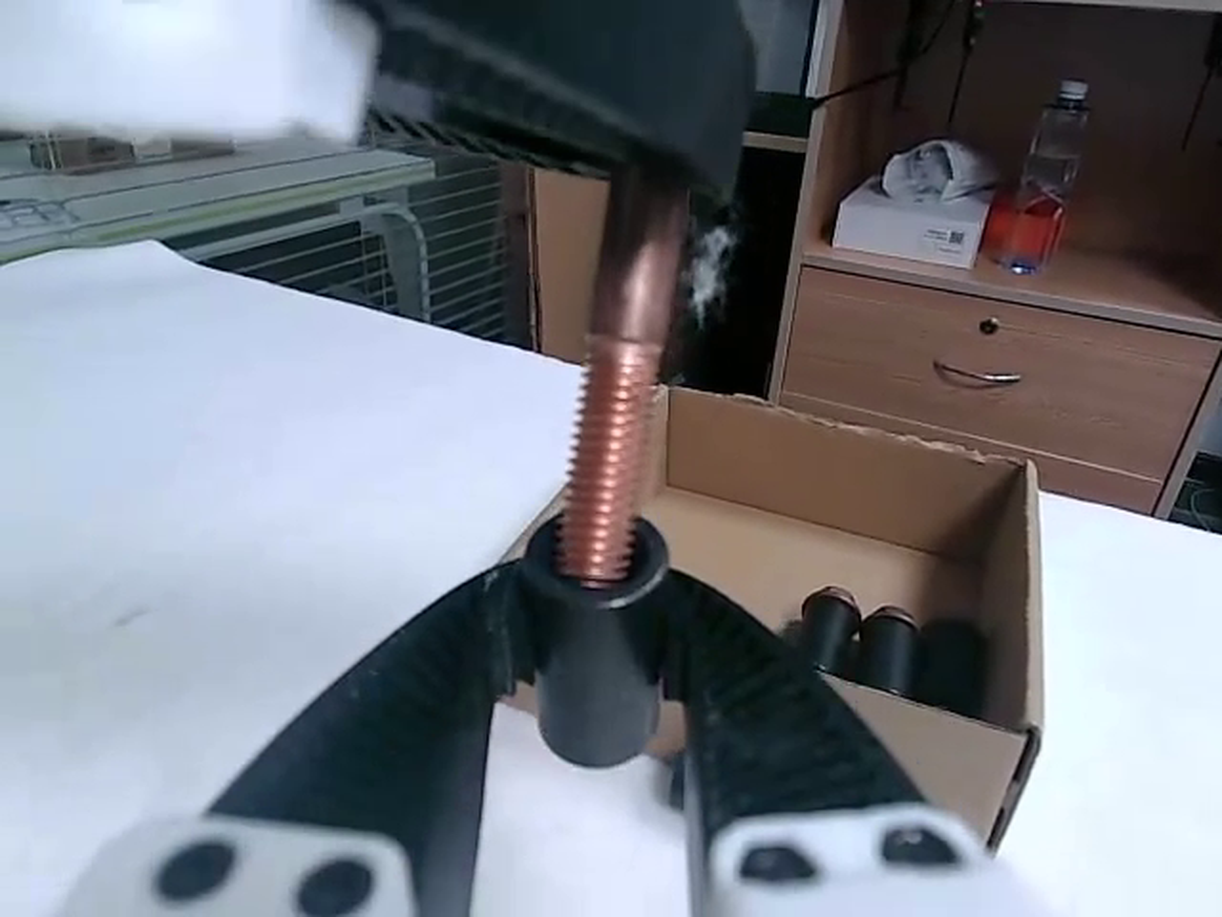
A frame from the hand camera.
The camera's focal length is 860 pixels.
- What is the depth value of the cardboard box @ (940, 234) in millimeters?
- 1085 mm
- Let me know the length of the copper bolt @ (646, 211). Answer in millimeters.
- 55 mm
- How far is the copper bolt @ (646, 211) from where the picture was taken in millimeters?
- 113 mm
